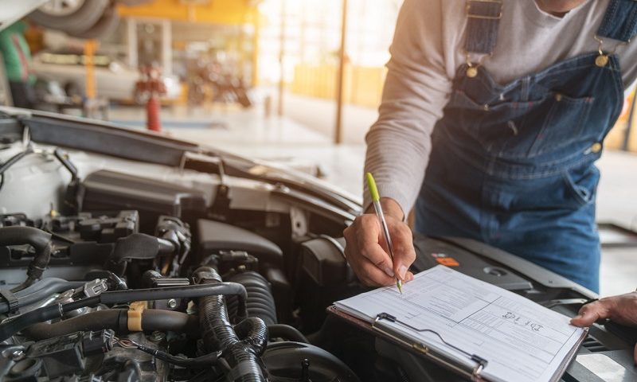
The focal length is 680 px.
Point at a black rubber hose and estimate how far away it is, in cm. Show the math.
Position in the image: (116, 323)
Endpoints: (22, 331), (197, 318)
Apparent span = √((197 − 22)² + (331 − 318)²) = 175 px
Actual span ≈ 28.8 cm
Distance from the camera = focal length × actual span ÷ apparent span = 680 × 28.8 ÷ 175 = 111.9 cm
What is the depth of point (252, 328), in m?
1.145
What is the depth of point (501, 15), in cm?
158.7
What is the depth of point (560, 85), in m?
1.629
